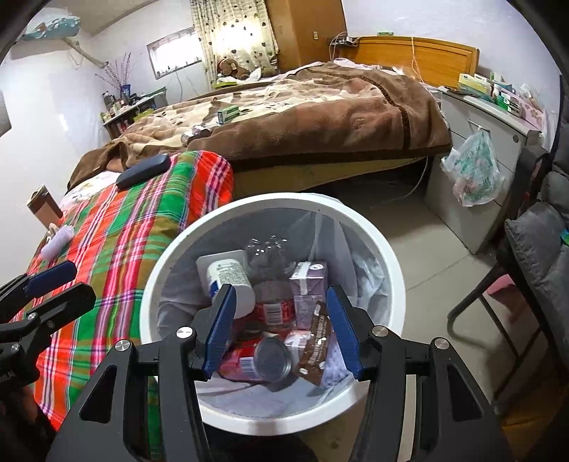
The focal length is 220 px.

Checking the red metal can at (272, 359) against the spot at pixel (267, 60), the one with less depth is the red metal can at (272, 359).
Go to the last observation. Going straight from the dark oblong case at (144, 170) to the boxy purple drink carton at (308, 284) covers 15.6 inches.
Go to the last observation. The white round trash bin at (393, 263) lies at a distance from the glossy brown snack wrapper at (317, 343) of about 3.9 inches.
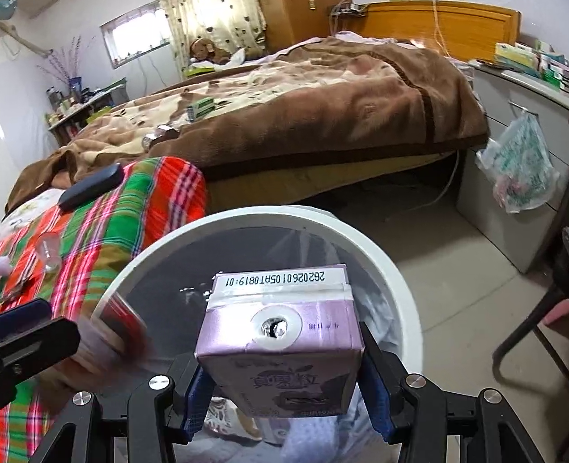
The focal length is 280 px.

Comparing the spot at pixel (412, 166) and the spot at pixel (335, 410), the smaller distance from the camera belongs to the spot at pixel (335, 410).
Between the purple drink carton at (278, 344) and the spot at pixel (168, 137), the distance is 30.5 inches.
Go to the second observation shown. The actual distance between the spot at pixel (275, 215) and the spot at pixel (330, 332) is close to 6.2 inches.
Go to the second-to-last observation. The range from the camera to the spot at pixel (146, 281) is 7.9 inches.
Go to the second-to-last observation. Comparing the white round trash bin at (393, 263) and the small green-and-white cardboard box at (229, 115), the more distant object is the small green-and-white cardboard box.
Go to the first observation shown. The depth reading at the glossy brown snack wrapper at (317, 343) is 7.2 inches.
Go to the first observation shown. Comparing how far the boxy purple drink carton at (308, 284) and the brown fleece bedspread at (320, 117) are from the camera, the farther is the brown fleece bedspread.
